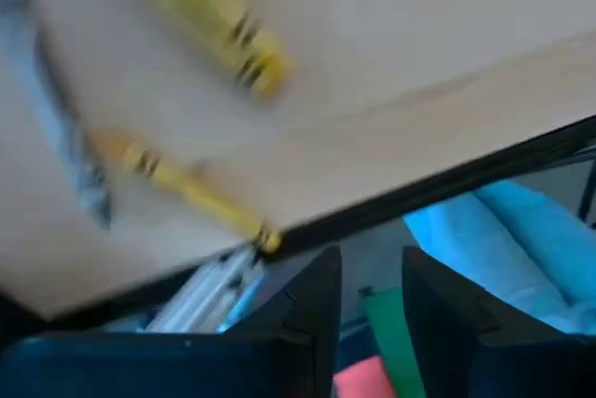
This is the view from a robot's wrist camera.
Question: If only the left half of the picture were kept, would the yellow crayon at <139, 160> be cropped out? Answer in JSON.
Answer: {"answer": "no"}

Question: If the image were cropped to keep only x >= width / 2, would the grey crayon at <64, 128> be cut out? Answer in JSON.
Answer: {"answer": "yes"}

